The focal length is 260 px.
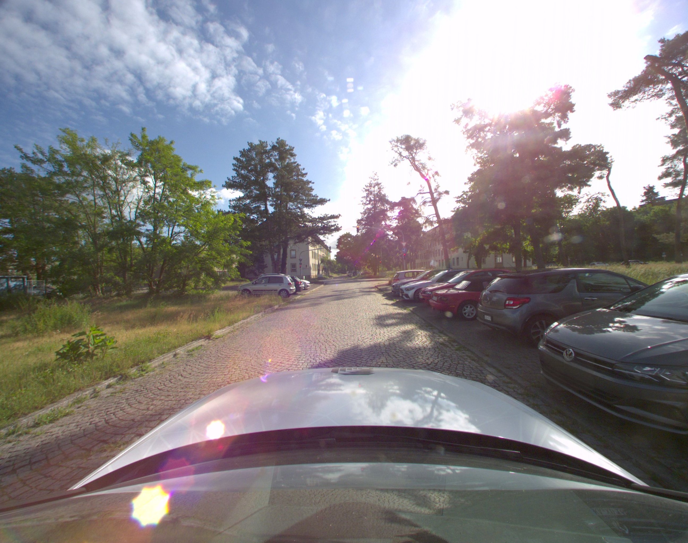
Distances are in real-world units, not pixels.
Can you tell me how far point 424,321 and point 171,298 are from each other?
45.5 feet

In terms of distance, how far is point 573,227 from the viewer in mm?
78417

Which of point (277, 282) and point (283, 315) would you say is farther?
point (277, 282)

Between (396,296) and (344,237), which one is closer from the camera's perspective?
(396,296)

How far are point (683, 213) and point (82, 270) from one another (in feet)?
224

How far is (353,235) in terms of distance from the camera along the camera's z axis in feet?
251

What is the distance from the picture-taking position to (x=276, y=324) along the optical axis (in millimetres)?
7940

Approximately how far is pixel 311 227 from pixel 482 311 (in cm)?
3431

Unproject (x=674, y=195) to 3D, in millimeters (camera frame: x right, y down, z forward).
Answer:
(50835, -11503, 40173)

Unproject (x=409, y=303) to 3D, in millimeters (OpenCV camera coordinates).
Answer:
(2833, 1542, 11933)

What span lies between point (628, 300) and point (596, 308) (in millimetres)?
498

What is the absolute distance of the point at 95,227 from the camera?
1478cm

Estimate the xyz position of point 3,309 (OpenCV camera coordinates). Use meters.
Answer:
(-15.80, 1.76, 11.76)

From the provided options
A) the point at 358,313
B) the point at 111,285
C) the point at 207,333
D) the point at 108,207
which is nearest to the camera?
the point at 207,333

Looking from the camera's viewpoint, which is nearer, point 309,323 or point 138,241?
point 309,323

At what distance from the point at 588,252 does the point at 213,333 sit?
104m

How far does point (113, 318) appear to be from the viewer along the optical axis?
9.78 meters

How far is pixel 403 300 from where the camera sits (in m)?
13.2

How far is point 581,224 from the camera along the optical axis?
7697 centimetres

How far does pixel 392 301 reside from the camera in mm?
13288

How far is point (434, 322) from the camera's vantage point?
7.56 m

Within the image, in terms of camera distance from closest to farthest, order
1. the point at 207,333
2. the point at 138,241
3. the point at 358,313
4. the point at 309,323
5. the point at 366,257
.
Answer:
1. the point at 207,333
2. the point at 309,323
3. the point at 358,313
4. the point at 138,241
5. the point at 366,257

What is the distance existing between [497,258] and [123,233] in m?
81.5
